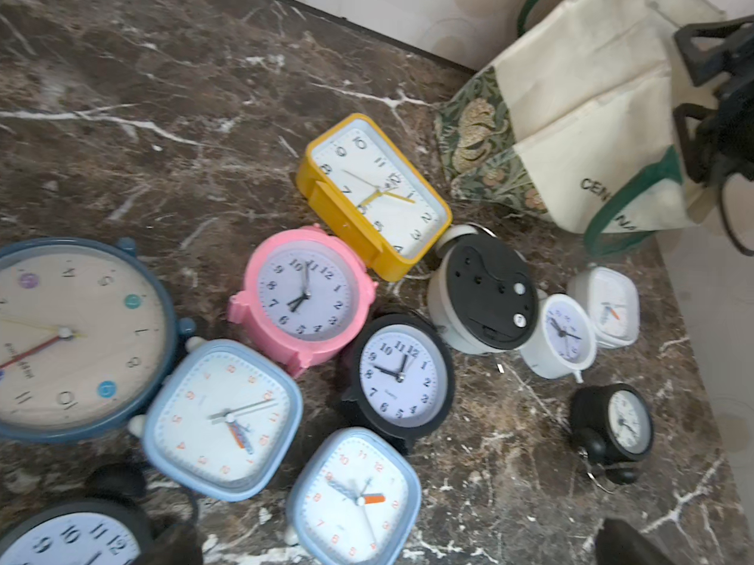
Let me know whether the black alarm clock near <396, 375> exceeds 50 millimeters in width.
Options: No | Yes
Yes
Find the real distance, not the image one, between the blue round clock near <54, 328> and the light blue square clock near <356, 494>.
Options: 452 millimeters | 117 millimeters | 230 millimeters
230 millimeters
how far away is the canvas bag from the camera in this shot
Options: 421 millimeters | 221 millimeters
421 millimeters
